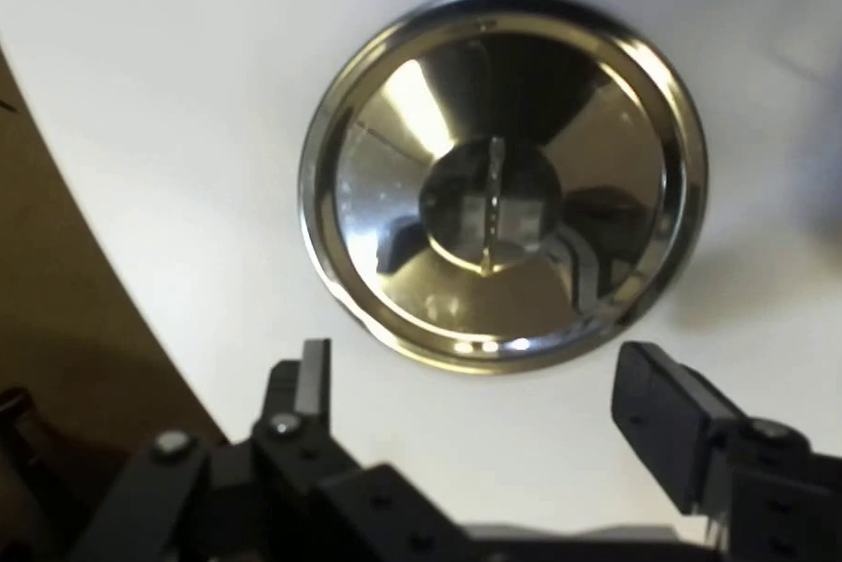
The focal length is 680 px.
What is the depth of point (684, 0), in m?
0.152
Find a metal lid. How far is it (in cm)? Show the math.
Pixel: (505, 152)
Edges: (363, 324), (640, 38)
Span in the image = sqrt((640 - 363)^2 + (324 - 38)^2) = 398 px
Actual span ≈ 10.0 cm
Distance = focal length * actual span / span in the image = 680 * 10.0 / 398 = 17.1 cm
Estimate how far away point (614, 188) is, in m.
0.171
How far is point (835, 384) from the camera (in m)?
0.183
